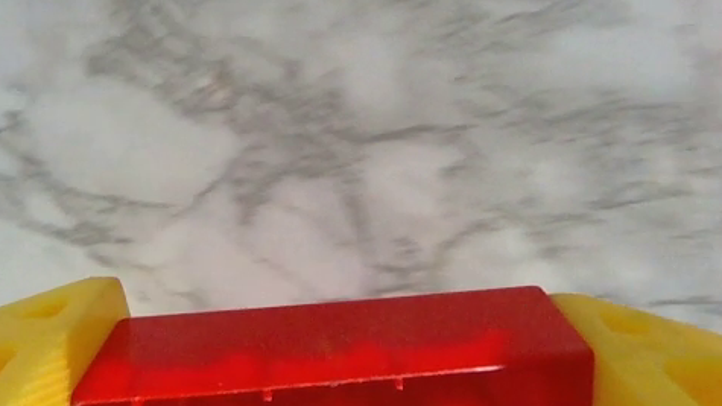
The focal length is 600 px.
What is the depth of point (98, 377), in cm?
7.4
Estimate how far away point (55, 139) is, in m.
0.115
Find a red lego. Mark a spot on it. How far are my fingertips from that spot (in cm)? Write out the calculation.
Where the fingertips would meet: at (336, 316), depth ≈ 9.5 cm
Red lego: at (443, 396), depth ≈ 7.1 cm
Forward = object depth - fingertip depth = 7.1 - 9.5 = -2.4 cm
Right of the fingertips ≈ 1.2 cm
Down from the fingertips ≈ 0.2 cm
Straight-line distance = sqrt(forward^2 + right^2 + down^2) = sqrt((-2.4)^2 + 1.2^2 + 0.2^2) = 2.7 cm
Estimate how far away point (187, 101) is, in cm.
11.7
